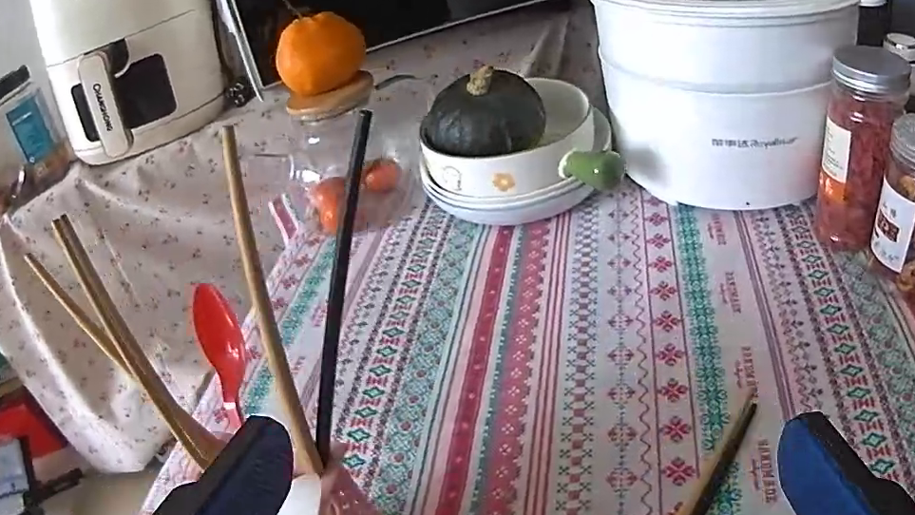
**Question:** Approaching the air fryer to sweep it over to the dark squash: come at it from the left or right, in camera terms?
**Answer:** left

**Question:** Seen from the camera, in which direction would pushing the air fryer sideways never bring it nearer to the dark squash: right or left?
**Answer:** left

